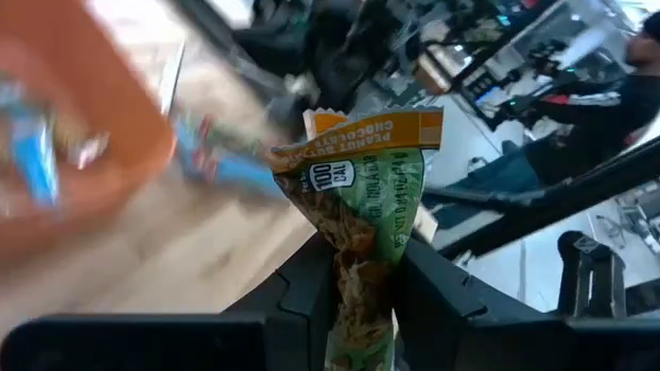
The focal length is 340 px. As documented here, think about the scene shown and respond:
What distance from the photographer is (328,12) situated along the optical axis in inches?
16.34

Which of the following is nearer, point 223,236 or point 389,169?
point 389,169

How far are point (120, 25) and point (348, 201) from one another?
24.02 inches

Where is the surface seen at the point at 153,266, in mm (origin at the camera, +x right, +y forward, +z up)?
(-191, 372, -88)

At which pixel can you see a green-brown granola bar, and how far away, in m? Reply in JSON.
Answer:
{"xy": [358, 196], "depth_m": 0.081}

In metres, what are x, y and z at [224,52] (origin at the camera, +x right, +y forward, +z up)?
(-0.199, 0.652, 0.252)

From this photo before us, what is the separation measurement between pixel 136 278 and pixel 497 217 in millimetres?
521

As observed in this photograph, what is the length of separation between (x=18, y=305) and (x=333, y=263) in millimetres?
343

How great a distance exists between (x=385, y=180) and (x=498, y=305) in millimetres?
34

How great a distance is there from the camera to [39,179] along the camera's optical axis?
0.326 metres

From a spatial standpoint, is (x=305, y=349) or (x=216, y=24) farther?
(x=216, y=24)

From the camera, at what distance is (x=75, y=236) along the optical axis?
34.2 cm

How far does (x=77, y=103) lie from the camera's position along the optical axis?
0.395m

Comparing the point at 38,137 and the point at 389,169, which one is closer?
the point at 389,169

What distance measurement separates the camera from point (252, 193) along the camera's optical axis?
512 millimetres

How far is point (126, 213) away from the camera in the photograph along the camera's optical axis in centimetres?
38.5

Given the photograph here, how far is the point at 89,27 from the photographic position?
36.1 cm

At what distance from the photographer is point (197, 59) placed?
600 millimetres
